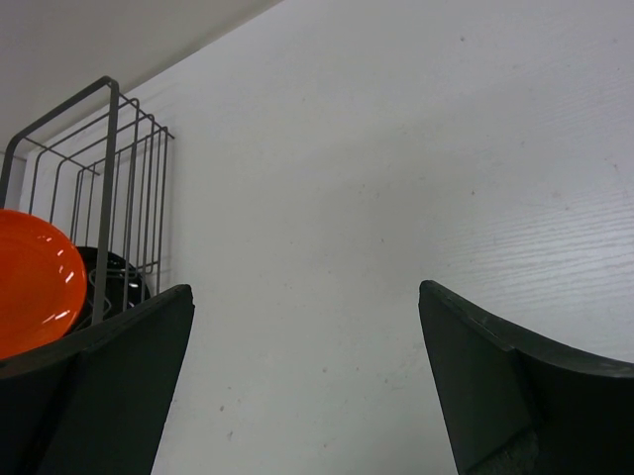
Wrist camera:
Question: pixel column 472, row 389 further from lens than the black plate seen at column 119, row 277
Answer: no

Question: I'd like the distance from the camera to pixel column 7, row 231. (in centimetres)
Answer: The depth is 38.6 cm.

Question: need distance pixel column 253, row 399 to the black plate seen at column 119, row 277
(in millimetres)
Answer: Around 220 mm, point to point.

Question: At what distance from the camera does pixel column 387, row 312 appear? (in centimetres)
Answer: Roughly 33.7 cm from the viewpoint.

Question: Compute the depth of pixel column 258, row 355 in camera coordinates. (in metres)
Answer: I'd estimate 0.393 m.

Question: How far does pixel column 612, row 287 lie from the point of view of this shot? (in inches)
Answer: About 10.3 in from the camera.

